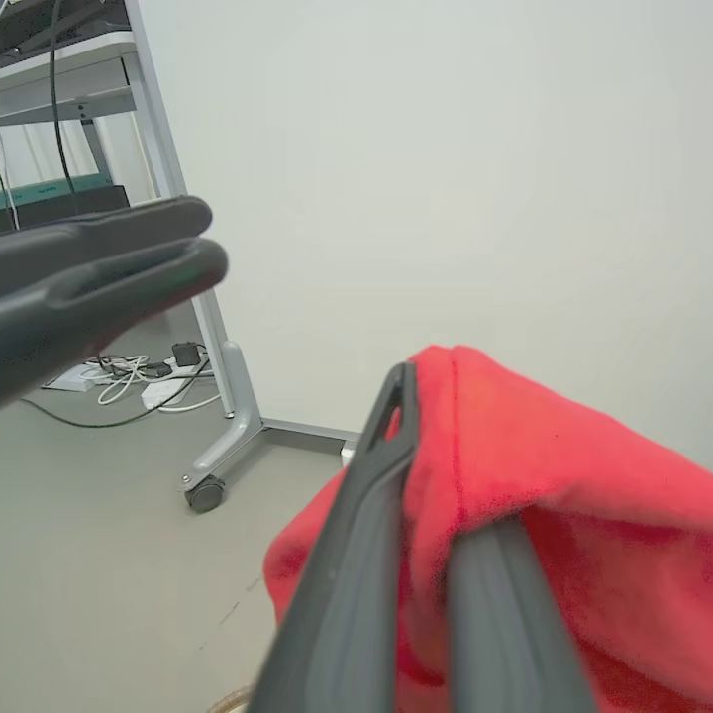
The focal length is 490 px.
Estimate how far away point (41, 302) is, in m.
0.08
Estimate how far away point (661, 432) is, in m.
0.66
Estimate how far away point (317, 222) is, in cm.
71.3
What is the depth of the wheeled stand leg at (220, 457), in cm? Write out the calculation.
True size: about 25.8 cm
Opposite edges: (205, 511), (246, 371)
Size in pixels = sqrt((246 - 205)^2 + (511 - 371)^2) = 146 px
Distance = focal length * true size / size in pixels = 490 * 25.8 / 146 = 86.6 cm
